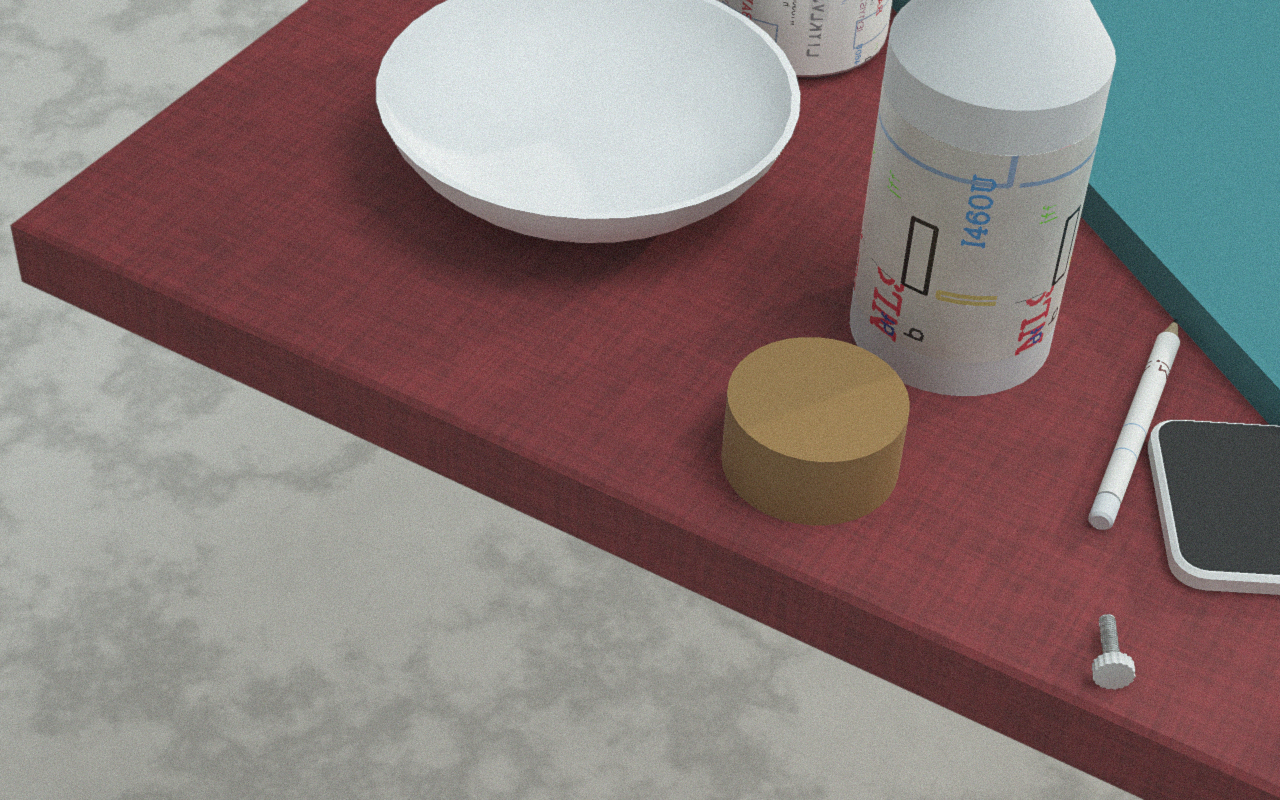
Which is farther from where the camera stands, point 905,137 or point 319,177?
point 319,177

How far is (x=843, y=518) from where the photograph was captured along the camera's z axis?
666 mm

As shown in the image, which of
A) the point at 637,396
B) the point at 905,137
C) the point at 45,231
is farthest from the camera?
the point at 45,231

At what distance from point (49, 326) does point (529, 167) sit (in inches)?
38.26

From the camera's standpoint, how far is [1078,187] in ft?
2.194

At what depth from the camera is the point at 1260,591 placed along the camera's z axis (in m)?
0.650

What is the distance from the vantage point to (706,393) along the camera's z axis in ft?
2.322

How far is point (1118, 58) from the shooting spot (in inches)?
33.68

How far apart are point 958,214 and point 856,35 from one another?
0.188 m

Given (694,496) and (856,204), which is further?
(856,204)

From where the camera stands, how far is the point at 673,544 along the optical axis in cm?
67.3

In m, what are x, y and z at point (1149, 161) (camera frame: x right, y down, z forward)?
(0.191, -0.089, 0.806)

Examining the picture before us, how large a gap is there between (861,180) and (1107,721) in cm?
25.4

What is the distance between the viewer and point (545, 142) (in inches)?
31.41

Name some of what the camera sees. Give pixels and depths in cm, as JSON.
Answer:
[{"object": "cylinder", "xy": [814, 430], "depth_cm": 65.7}, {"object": "bolt", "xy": [1112, 660], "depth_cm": 61.6}]

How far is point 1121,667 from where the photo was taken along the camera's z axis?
616 mm

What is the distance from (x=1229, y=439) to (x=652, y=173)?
0.229 m

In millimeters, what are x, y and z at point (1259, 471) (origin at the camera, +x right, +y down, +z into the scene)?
(195, 23, 680)
